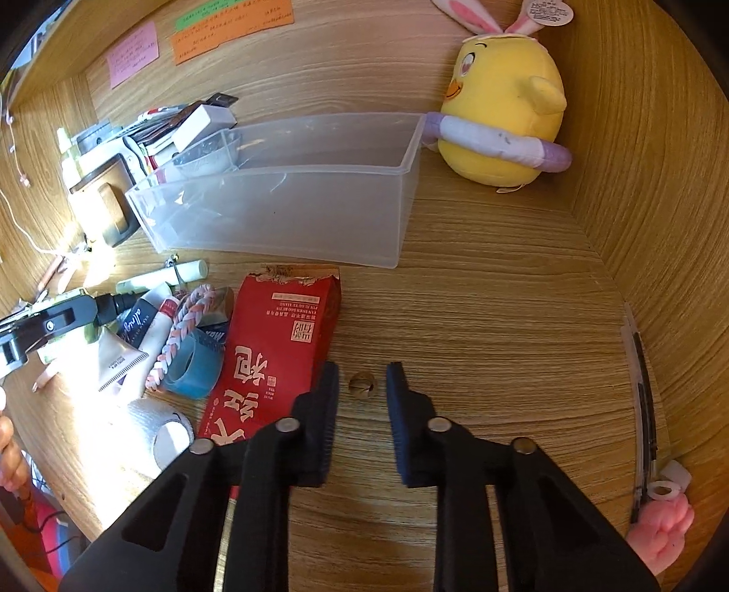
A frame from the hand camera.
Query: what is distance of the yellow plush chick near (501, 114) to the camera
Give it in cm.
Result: 17.2 cm
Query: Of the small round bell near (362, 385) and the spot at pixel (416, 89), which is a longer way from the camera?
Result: The spot at pixel (416, 89)
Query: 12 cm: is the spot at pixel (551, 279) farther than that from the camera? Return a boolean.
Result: True
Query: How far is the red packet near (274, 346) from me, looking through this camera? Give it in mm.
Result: 136 mm
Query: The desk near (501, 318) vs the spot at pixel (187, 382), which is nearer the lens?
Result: The spot at pixel (187, 382)
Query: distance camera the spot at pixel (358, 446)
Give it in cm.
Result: 11.5 cm
